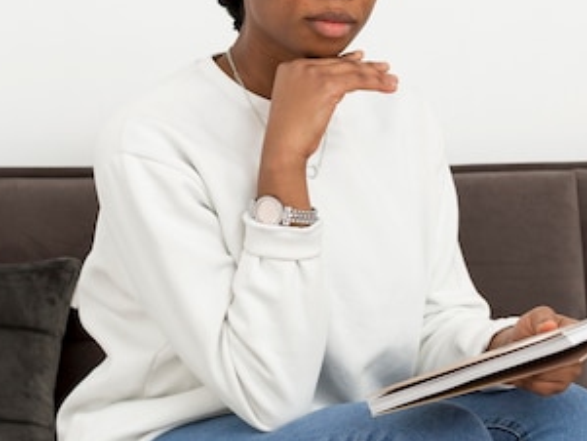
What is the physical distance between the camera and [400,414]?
5.38ft

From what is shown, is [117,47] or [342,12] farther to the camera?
[117,47]

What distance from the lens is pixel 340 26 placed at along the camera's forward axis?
1913mm

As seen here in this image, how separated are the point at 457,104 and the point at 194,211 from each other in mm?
1256

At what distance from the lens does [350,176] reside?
1.99 m

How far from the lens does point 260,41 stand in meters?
1.97

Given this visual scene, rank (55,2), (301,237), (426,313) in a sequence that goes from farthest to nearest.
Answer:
(55,2) > (426,313) > (301,237)

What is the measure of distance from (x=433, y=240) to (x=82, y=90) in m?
1.10

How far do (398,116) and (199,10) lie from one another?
96 cm

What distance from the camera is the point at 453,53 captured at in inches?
118

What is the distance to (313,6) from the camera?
189 centimetres

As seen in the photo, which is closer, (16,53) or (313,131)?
(313,131)

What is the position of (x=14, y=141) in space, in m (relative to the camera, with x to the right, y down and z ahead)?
(-0.52, -0.15, 3.00)

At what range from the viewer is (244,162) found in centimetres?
191

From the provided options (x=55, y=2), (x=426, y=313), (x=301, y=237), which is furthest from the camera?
(x=55, y=2)

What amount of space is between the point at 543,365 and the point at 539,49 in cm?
154

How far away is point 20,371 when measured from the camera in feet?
8.05

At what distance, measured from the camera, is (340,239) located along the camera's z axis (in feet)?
6.35

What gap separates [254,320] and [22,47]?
1.41m

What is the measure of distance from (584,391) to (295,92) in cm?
48

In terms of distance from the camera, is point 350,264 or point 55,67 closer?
point 350,264

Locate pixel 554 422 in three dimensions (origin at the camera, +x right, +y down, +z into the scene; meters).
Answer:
(0.29, 0.22, 1.76)

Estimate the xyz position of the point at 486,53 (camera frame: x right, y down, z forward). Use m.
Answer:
(0.37, -0.32, 3.00)
